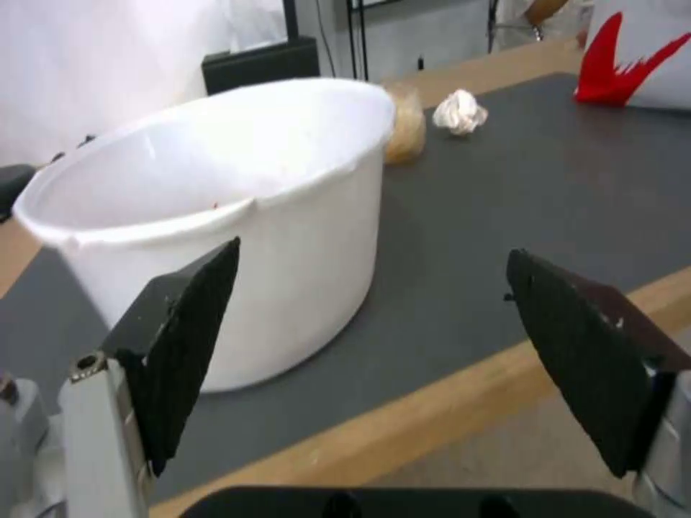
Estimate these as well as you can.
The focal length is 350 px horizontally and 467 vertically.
What's farther from the viewpoint: pixel (470, 472) or the crumpled white tissue near (461, 113)? Answer in a sentence.

For pixel (470, 472) versus the crumpled white tissue near (461, 113), the deeper object is pixel (470, 472).

Is pixel (633, 102) at a shallower depth than pixel (21, 476)? Reply YES or NO.

NO

Tell me the distance from the camera to pixel (335, 291). Answer in inches. Use a full sentence.

The distance between the camera and pixel (335, 291) comes out to 7.7 inches.

How far back from the lens is pixel (303, 454), in inches? Tell me briefly.

The range from the camera to pixel (303, 454) is 6.7 inches.

Which of pixel (641, 279) and pixel (56, 121) is at the greater distance from the camera? Answer in a sentence.

Between pixel (641, 279) and pixel (56, 121), the one lying at greater depth is pixel (56, 121).

Please determine how far apart pixel (641, 279) and the crumpled white tissue near (461, 113) are. Answer in inches. Answer in a sentence.

The vector from pixel (641, 279) to the crumpled white tissue near (461, 113) has a length of 10.4 inches.

Estimate the true distance between pixel (633, 102) and pixel (21, 476). Answer in inches. Tell me briefly.

As the crow flies, pixel (633, 102) to pixel (21, 476) is 22.8 inches.

